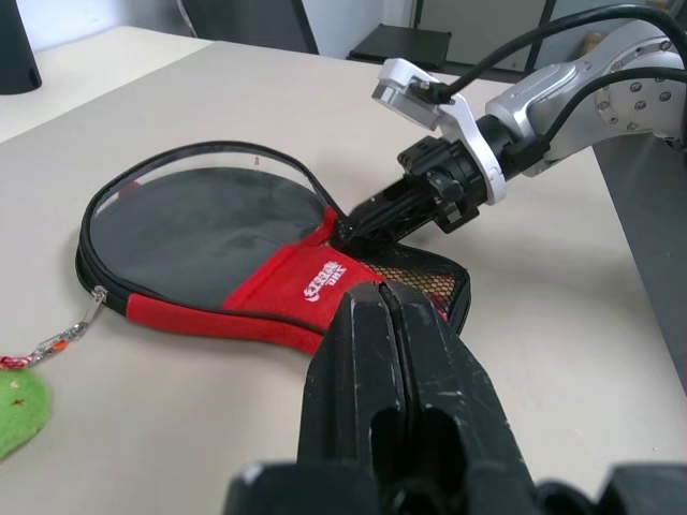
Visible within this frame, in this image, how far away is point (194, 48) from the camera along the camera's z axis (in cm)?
69.2

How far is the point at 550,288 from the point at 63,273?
1.109 feet

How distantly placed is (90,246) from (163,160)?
0.113 m

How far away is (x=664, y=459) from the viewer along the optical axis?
0.710ft

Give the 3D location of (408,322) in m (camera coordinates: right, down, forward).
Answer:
(0.011, 0.011, 0.072)

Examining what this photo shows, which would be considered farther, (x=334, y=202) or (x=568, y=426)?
(x=334, y=202)

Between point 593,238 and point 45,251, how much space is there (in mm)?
425

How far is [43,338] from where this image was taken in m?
0.243

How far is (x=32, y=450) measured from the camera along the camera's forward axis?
0.653 ft

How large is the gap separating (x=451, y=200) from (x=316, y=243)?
0.098 metres

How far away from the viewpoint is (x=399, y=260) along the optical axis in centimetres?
28.9

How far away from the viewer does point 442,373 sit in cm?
6.5

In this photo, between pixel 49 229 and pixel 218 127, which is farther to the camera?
pixel 218 127

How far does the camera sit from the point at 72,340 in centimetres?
24.4

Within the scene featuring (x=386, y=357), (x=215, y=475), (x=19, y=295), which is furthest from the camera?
(x=19, y=295)

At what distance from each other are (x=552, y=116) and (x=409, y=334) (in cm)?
25.4

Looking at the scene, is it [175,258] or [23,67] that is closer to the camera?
[175,258]

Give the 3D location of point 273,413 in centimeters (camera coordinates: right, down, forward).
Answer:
(-3.7, 8.0, 22.0)

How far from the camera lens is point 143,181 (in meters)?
0.344

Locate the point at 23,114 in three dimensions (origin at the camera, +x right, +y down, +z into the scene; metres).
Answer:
(-0.366, -0.167, 0.473)

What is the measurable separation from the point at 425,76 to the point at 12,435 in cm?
29.2

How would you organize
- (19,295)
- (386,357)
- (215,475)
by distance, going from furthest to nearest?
(19,295) > (215,475) > (386,357)

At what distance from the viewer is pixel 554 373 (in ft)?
0.822
